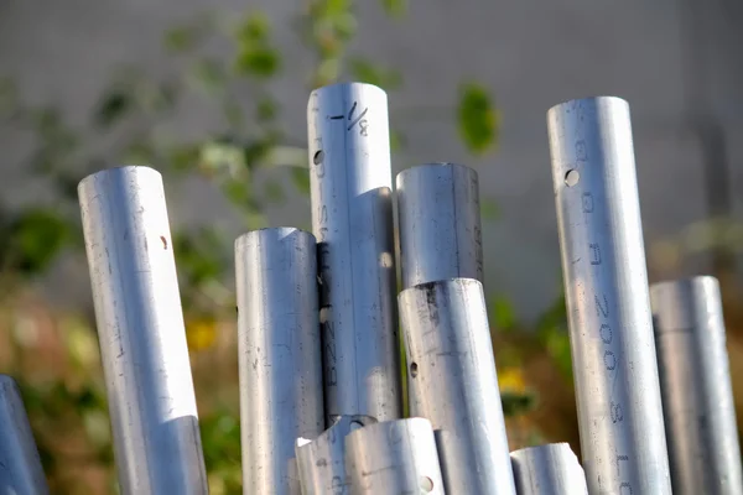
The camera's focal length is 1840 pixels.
| which farther the green leaf at <477, 119> or the aluminum tube at <354, 249> | The green leaf. |
| farther object (the spot at <461, 314> | the spot at <47, 222>) | The spot at <47, 222>. |
| the spot at <279, 405> depth | 0.905 m. |
| the spot at <414, 210> z distance from camera | 0.933 m. |
